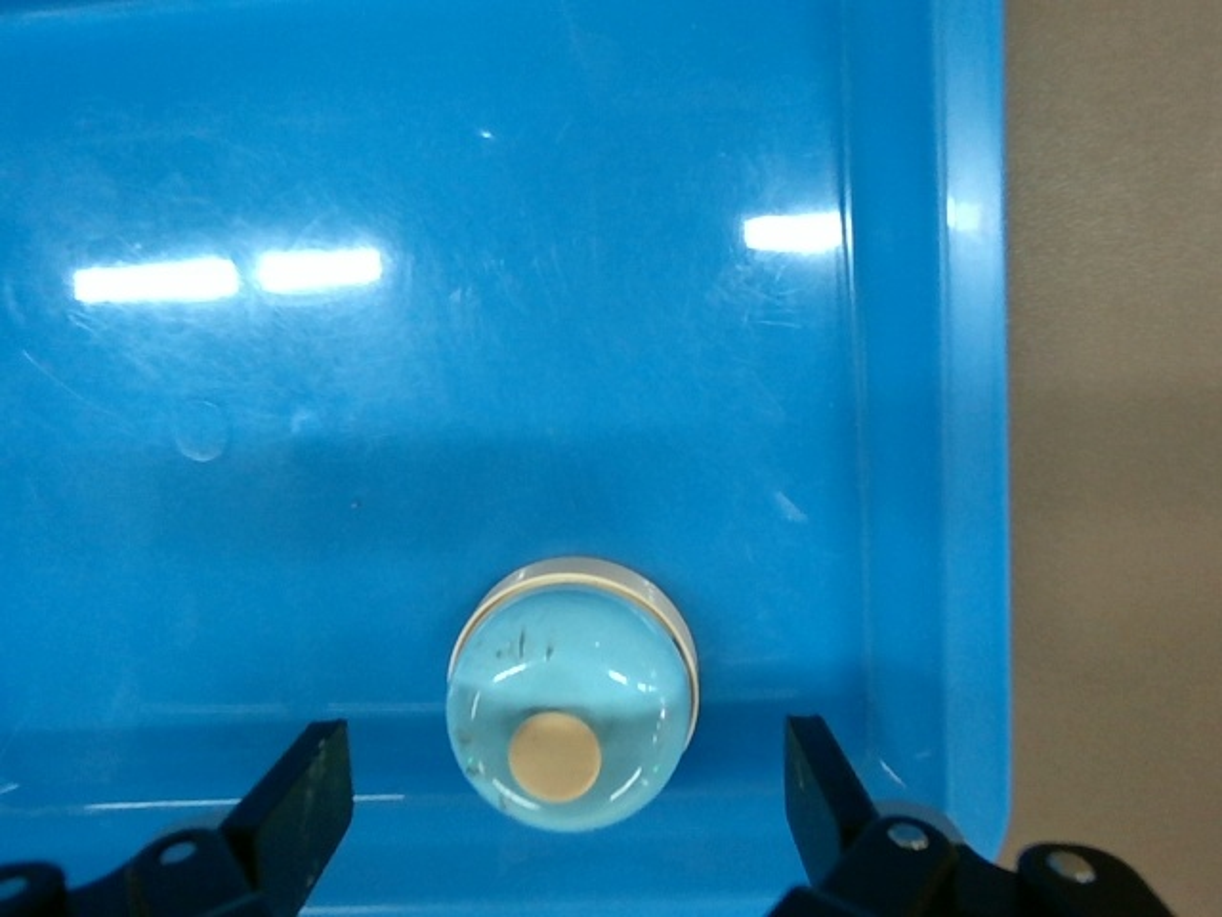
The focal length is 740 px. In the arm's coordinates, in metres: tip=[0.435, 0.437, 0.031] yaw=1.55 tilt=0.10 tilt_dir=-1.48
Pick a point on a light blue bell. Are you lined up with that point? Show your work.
Light blue bell: at (573, 717)
Going straight down, the gripper lands at: (566, 730)
Error right in the picture: about 0.003 m
Error up in the picture: about 0.005 m
Picture right, in the arm's axes = (cos(yaw), sin(yaw)) = (cos(1.55), sin(1.55)) = (0.021, 1.000)
Picture up, in the arm's axes = (-sin(yaw), cos(yaw)) = (-1.000, 0.021)
Move = error right * picture right + error up * picture up = 0.003 * (0.021, 1.000) + 0.005 * (-1.000, 0.021) = (-0.005, 0.003) m
Goal = tip + move = (0.435, 0.437) + (-0.005, 0.003) = (0.430, 0.440) m
Length of the move = sqrt((-0.005)^2 + 0.003^2) = 0.006 m
Lined up (within 0.02 m)? 0.006 < 0.02, so yes
